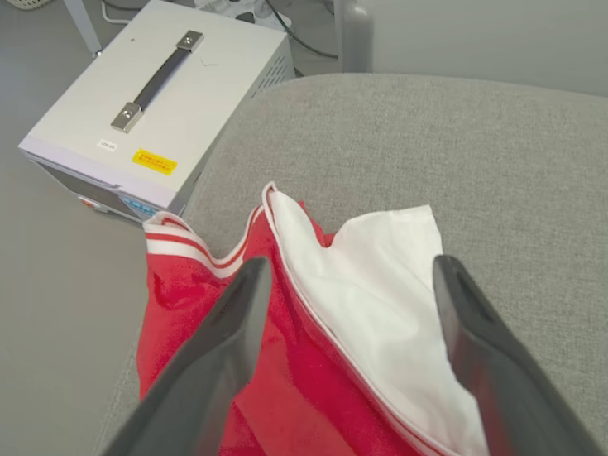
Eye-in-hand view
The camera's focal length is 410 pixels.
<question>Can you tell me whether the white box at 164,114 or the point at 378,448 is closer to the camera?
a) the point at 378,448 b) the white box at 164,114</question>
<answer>a) the point at 378,448</answer>
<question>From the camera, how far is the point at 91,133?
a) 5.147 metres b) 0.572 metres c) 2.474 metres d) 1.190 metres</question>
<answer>b) 0.572 metres</answer>
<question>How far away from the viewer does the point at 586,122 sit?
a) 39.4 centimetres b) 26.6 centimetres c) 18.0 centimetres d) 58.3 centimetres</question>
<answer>b) 26.6 centimetres</answer>
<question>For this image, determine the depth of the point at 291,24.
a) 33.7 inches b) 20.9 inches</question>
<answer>a) 33.7 inches</answer>
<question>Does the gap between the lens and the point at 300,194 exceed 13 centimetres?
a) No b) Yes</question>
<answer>b) Yes</answer>
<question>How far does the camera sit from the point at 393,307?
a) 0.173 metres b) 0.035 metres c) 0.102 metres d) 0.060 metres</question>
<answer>a) 0.173 metres</answer>
